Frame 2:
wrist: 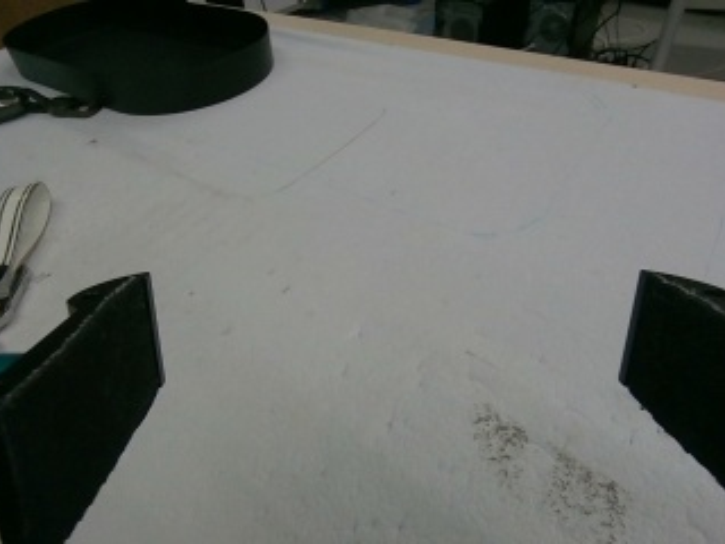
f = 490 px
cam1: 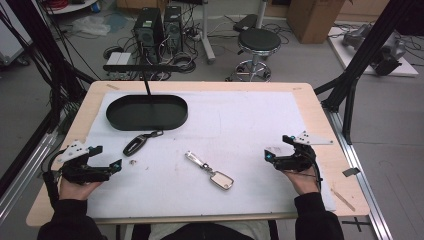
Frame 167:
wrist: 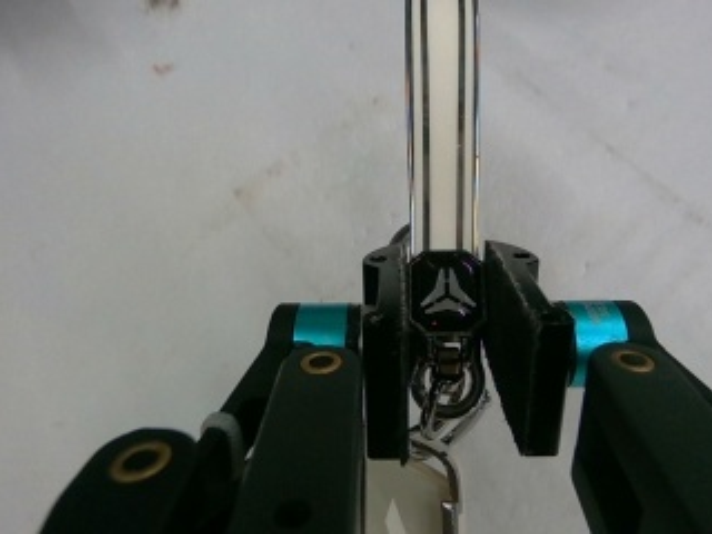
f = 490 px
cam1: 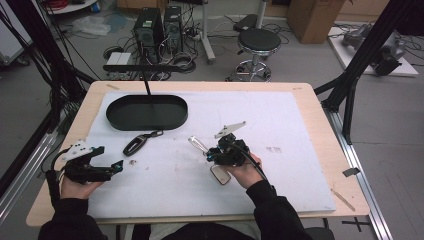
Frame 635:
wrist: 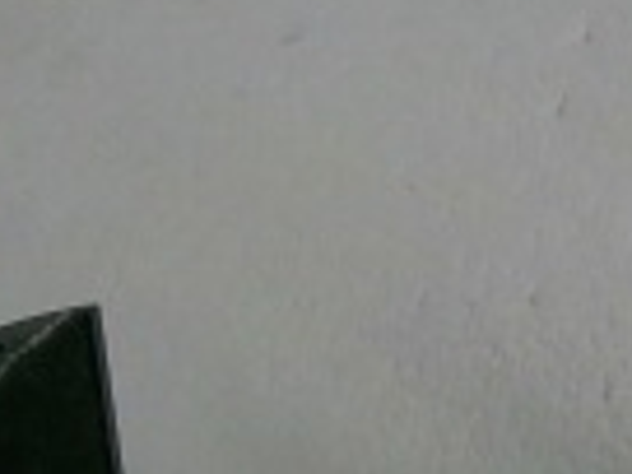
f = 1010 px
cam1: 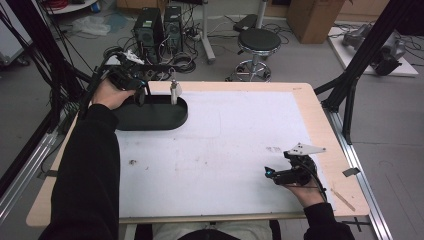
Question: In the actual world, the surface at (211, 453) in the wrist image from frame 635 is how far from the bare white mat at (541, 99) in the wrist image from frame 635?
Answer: About 8.4 centimeters, straight-line.

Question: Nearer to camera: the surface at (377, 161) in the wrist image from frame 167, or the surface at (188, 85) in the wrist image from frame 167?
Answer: The surface at (377, 161) in the wrist image from frame 167, I think.

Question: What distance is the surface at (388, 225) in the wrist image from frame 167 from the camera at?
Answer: I'd say 18.1 centimeters.

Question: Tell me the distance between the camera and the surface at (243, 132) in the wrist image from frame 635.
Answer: Looks like 18.7 centimeters.

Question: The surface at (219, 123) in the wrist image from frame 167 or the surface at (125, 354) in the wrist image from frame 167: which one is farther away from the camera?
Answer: The surface at (219, 123) in the wrist image from frame 167 lies farther out.

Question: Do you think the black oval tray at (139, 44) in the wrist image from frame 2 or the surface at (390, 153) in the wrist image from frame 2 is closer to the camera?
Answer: The surface at (390, 153) in the wrist image from frame 2 is closest.

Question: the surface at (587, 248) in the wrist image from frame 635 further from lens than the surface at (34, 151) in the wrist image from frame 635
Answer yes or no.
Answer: No.

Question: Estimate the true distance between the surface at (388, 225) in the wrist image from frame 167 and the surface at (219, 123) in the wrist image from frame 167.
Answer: Estimated: 9.6 centimeters.

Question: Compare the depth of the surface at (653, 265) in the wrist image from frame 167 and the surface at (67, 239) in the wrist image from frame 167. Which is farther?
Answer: The surface at (67, 239) in the wrist image from frame 167 sits farther back.

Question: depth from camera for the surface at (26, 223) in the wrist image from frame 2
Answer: It's 25.5 centimeters away.

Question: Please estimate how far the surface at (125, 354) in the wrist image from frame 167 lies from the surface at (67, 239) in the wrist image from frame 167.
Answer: It's about 6.3 centimeters.

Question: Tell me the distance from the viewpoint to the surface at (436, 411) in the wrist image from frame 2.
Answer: The surface at (436, 411) in the wrist image from frame 2 sits about 17.4 centimeters away.

